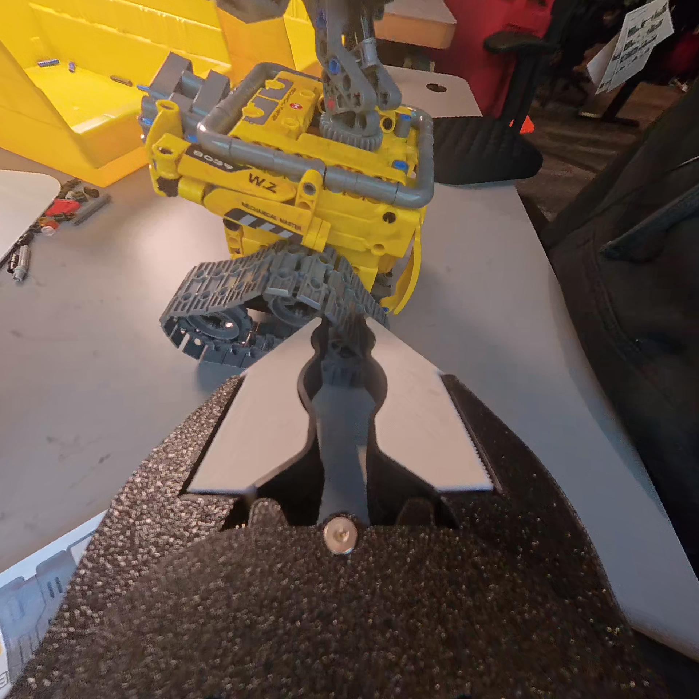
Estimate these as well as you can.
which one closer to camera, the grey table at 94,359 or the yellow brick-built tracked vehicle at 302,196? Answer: The yellow brick-built tracked vehicle
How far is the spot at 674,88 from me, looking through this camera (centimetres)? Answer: 315.5 centimeters
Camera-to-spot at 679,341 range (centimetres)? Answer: 17.0 centimeters
